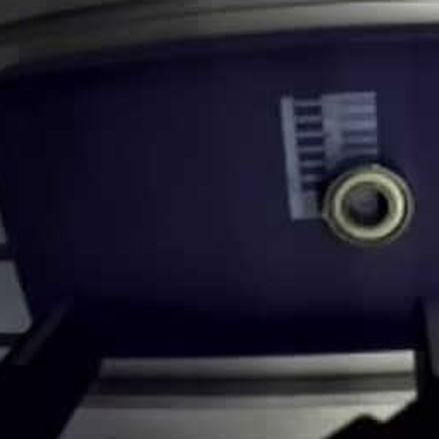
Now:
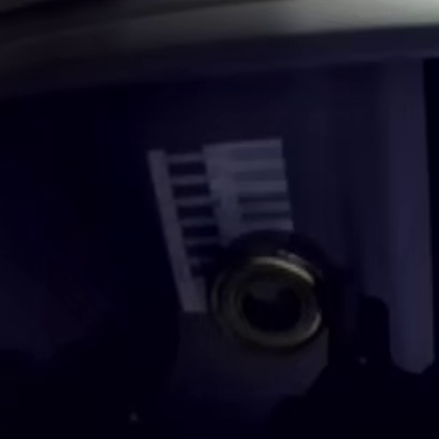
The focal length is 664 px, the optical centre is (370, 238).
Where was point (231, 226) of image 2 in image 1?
[335, 152]
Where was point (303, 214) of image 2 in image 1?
[388, 145]
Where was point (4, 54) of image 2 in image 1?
[170, 24]
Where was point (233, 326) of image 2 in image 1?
[333, 223]
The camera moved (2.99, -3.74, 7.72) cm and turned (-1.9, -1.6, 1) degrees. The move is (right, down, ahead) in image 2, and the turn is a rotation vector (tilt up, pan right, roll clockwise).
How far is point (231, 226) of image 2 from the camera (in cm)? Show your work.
Match in image 1: (335, 152)
Lens distortion: small
Corrected for the turn = (335, 152) rotated by (1.9, 1.6, -1) degrees = (352, 130)
Disparity in x = 352 - 231 = 121 px
Pixels from centre = 352 - 370 = -18 px
Depth = (focal length * move right - pixels from centre * move ahead) / disparity = (664 * 2.99 - (-18) * 7.72) / 121 = (1985.36 - (-138.96)) / 121 = 2124.32 / 121 = 17.6 cm
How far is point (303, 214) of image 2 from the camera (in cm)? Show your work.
Match in image 1: (388, 145)
Lens distortion: small
Corrected for the turn = (388, 145) rotated by (1.9, 1.6, -1) degrees = (405, 122)
Disparity in x = 405 - 303 = 102 px
Pixels from centre = 405 - 370 = 35 px
Depth = (focal length * move right - pixels from centre * move ahead) / disparity = (664 * 2.99 - 35 * 7.72) / 102 = (1985.36 - 270.2) / 102 = 1715.16 / 102 = 16.8 cm
